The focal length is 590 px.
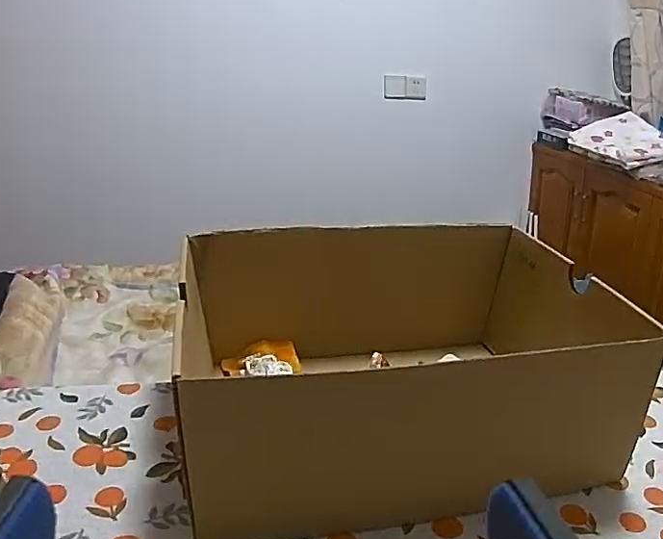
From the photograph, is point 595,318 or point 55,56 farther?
point 55,56

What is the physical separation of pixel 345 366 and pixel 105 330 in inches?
31.87

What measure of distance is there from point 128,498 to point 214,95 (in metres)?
1.927

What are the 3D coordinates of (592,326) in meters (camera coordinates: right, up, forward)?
(0.201, -0.040, 0.421)

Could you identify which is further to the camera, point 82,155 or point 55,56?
point 82,155

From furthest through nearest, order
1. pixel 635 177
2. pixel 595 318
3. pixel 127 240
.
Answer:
pixel 127 240 > pixel 635 177 > pixel 595 318

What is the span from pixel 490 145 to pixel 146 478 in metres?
2.264

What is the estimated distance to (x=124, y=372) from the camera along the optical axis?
3.362ft

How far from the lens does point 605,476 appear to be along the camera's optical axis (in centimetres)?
37.7

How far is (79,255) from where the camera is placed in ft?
7.157

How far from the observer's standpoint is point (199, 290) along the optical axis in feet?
1.635

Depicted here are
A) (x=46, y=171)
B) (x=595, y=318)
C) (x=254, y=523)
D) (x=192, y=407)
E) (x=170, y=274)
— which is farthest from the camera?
(x=46, y=171)

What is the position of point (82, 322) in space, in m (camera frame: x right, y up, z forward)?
(-0.530, -0.109, 1.179)

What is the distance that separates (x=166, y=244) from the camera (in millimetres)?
2250

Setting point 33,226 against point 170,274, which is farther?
point 33,226

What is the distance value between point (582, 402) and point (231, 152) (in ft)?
6.524

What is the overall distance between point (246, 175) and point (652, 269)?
1.502 meters

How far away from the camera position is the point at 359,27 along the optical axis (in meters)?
2.111

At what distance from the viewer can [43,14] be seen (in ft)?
5.998

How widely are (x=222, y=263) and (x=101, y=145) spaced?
70.28 inches

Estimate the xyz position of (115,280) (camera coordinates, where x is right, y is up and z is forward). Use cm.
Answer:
(-53.2, -2.2, 139.8)

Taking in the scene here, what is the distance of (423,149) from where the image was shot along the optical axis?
234.1 centimetres

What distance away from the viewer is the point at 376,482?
12.83 inches
